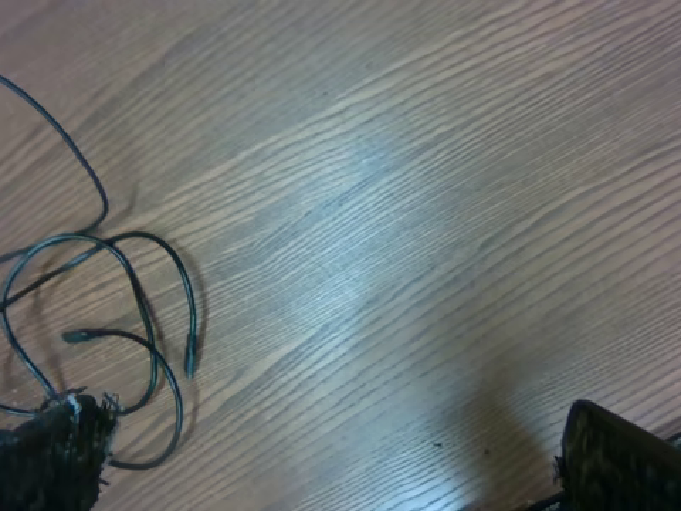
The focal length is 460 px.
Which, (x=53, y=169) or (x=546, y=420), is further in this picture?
(x=53, y=169)

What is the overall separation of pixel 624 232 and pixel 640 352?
96mm

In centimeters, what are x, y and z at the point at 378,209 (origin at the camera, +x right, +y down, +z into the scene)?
(3.1, -3.8, 38.3)

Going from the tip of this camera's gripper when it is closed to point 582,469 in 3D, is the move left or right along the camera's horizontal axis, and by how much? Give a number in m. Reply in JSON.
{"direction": "right", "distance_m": 0.047}

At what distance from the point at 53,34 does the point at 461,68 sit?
37.0 cm

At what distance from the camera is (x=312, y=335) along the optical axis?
0.386 metres

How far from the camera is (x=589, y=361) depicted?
363 millimetres

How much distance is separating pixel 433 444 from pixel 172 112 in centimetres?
36.0

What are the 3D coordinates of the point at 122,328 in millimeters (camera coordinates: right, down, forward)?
(-191, 64, 403)

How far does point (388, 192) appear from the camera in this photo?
15.08 inches

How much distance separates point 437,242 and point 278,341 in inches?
6.15

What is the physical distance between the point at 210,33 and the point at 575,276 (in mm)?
371

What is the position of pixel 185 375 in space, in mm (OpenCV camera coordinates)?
(-133, 103, 396)

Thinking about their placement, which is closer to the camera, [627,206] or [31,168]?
[627,206]

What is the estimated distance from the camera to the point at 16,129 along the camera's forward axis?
420 millimetres

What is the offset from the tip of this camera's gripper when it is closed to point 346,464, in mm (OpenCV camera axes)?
(5, 139, 285)

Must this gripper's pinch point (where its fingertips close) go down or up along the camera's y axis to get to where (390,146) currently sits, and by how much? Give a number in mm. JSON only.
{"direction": "up", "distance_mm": 125}

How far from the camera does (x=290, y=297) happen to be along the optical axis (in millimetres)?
389

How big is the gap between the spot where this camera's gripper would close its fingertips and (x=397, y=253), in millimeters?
292

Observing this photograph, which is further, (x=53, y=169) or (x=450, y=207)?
(x=53, y=169)

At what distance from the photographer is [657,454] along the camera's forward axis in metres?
0.070

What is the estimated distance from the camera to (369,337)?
0.381m

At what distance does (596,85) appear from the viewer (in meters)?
0.369

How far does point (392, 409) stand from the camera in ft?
1.239

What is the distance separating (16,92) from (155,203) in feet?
0.567
